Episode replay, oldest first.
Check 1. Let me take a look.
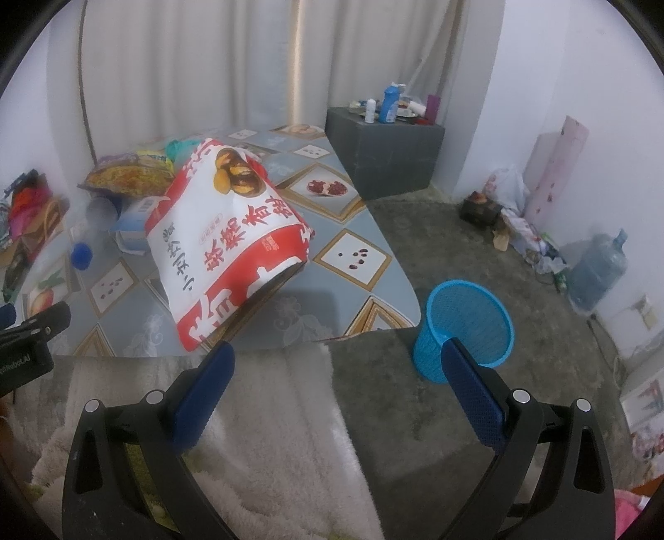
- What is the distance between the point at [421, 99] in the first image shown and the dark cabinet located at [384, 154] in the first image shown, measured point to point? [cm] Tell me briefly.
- roughly 52.7 centimetres
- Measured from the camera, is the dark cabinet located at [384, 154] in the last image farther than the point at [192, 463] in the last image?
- Yes.
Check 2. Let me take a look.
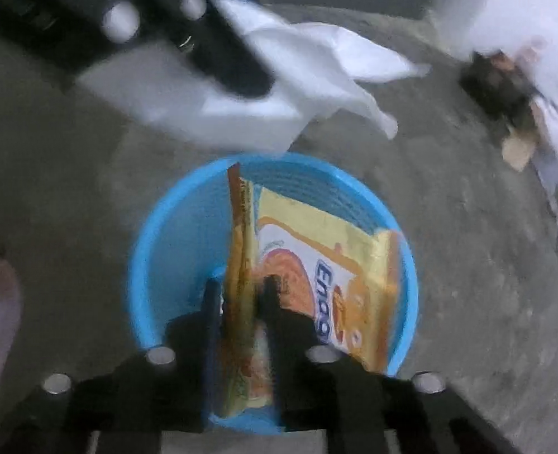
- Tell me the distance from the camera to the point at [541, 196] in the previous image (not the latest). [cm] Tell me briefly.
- 105.9 centimetres or so.
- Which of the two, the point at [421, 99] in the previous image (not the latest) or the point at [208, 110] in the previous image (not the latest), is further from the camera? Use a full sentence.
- I'd go with the point at [421, 99] in the previous image (not the latest).
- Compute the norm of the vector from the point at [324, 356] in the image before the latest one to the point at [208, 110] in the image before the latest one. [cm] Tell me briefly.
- About 131.1 centimetres, straight-line.
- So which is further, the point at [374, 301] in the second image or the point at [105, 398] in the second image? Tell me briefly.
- Looks like the point at [374, 301] in the second image.
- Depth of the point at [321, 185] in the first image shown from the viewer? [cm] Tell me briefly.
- Maybe 40.2 centimetres.
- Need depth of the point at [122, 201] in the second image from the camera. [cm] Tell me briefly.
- It's roughly 47.0 centimetres from the lens.
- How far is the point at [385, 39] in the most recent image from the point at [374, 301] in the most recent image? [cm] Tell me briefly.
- I'd say 90.8 centimetres.
